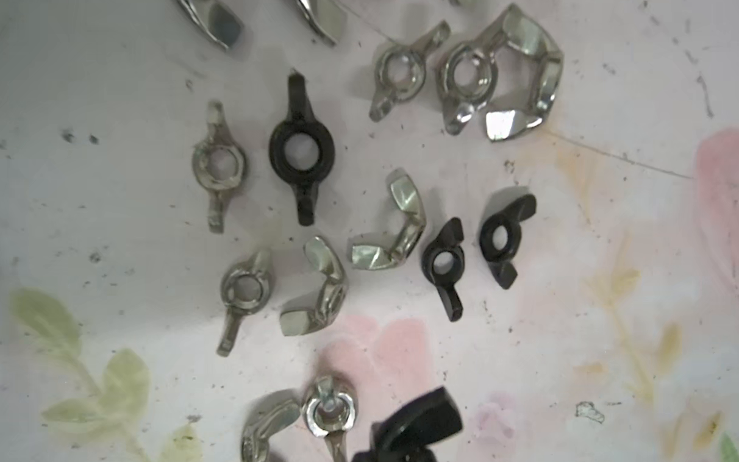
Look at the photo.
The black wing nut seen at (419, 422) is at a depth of 9.0 centimeters.
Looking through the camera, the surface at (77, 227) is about 13.1 centimeters away.
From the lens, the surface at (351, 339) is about 15.3 centimeters away.
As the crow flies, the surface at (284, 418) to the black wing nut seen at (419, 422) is 7.6 centimeters.
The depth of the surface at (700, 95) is 15.9 centimeters.
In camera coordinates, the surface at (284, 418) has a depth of 14.9 centimeters.
